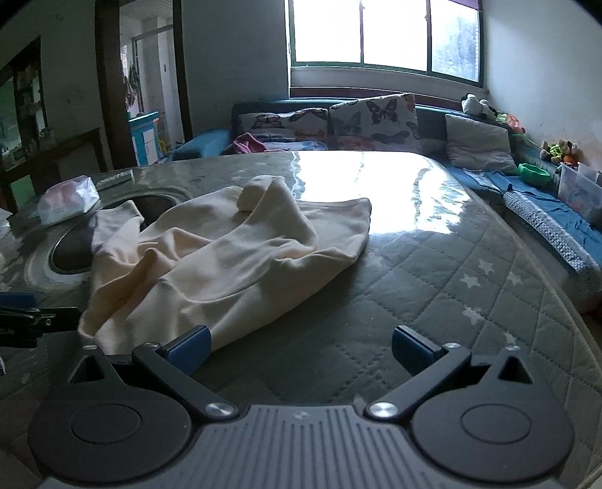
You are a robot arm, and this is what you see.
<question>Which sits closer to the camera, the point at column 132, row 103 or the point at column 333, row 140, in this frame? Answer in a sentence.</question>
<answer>From the camera's viewpoint, the closer of the point at column 132, row 103 and the point at column 333, row 140 is the point at column 333, row 140.</answer>
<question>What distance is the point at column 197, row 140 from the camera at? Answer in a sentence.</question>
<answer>The point at column 197, row 140 sits 1.47 meters from the camera.</answer>
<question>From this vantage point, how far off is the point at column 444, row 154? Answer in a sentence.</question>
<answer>The camera sees the point at column 444, row 154 at a depth of 1.80 meters.</answer>
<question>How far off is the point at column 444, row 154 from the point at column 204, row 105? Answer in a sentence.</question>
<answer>A straight line from the point at column 204, row 105 to the point at column 444, row 154 would be 1.88 meters long.</answer>
